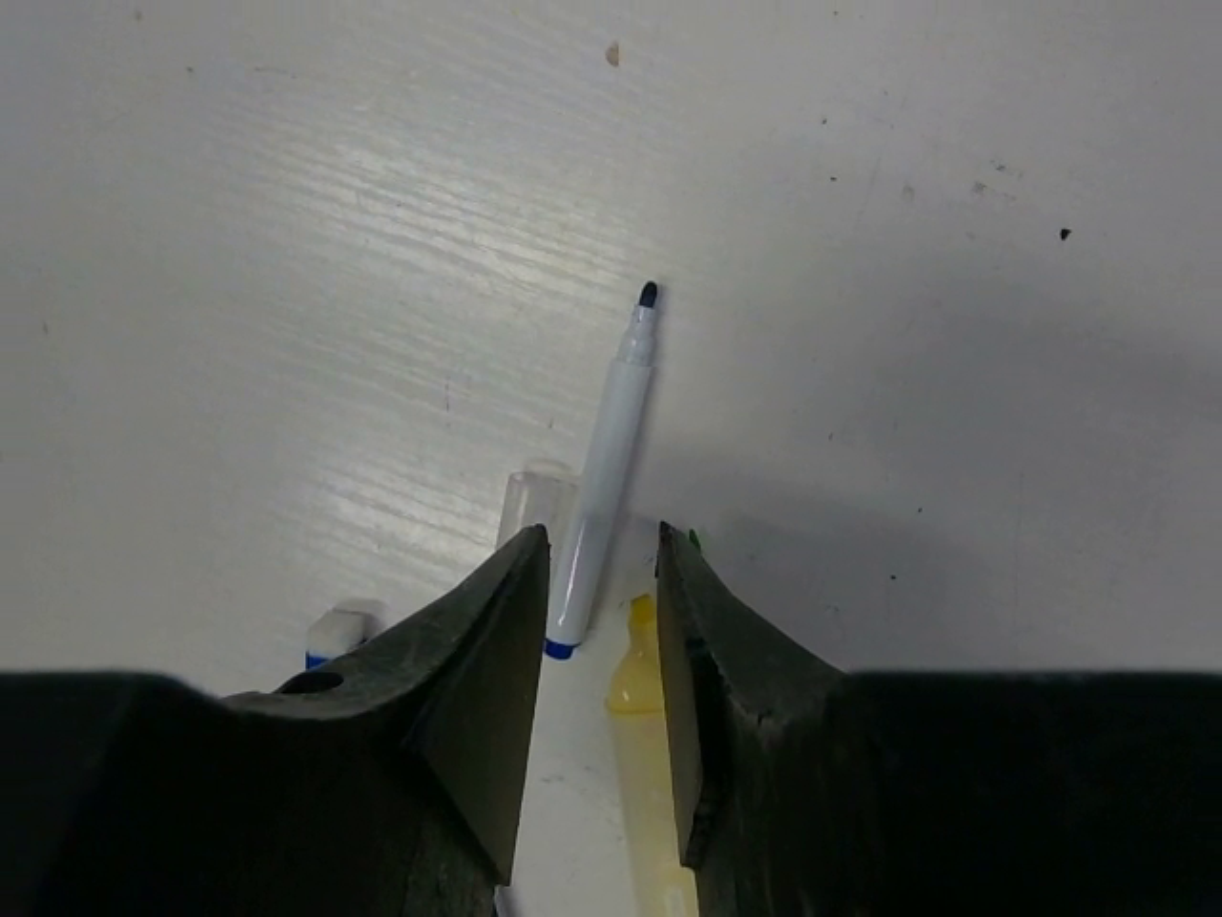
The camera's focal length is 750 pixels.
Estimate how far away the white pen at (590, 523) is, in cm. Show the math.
Actual size ≈ 9.0 cm
Endpoints: (554, 658), (656, 283)
Size in the image = √((656 − 554)² + (658 − 283)²) = 389 px
Distance = focal length × actual size / size in the image = 750 × 9.0 / 389 = 17.4 cm
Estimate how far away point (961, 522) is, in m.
0.17
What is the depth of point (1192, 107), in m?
0.14
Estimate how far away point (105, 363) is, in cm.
17.9
